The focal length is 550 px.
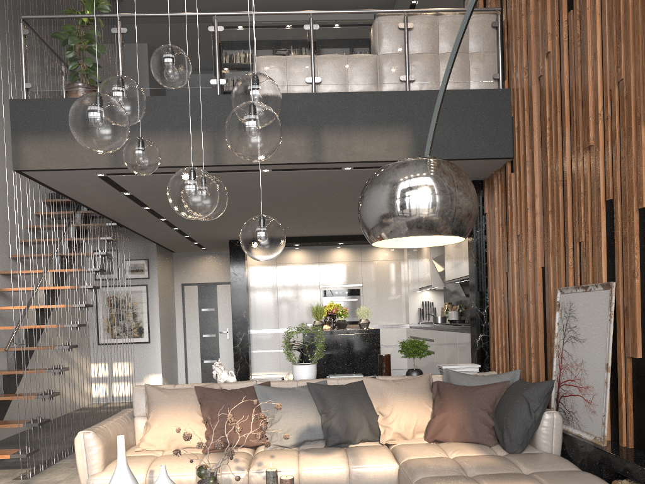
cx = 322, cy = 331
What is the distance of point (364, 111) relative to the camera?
478cm

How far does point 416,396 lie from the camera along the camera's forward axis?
4124 millimetres

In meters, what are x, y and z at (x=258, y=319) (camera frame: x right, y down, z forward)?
(-1.10, -0.21, 9.50)

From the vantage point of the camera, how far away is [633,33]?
3.09 m

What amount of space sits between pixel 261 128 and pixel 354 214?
204 inches

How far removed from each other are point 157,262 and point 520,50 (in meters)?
6.56

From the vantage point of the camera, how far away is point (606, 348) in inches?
133

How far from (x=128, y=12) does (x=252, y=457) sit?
24.6 ft

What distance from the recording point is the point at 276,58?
190 inches

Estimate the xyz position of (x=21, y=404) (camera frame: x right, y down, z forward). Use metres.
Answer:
(-3.81, 0.93, 6.99)

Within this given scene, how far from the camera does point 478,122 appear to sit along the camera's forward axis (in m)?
4.82

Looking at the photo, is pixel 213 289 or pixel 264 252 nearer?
pixel 264 252

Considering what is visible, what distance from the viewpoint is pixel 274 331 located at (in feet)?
31.3

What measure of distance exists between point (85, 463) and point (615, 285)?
3.51 m

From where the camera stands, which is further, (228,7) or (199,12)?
(228,7)

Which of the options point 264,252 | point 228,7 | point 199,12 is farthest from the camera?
point 228,7

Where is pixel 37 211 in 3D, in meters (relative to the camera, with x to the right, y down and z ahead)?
(-3.93, -1.66, 7.60)

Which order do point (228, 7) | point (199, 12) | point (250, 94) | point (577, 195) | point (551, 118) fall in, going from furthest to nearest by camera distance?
point (228, 7) → point (199, 12) → point (551, 118) → point (577, 195) → point (250, 94)

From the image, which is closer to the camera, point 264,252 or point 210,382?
point 264,252

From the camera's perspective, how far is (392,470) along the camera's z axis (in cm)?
356

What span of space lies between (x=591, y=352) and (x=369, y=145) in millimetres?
2528

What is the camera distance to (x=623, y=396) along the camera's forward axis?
3.31 m

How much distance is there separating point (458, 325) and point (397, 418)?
290 cm
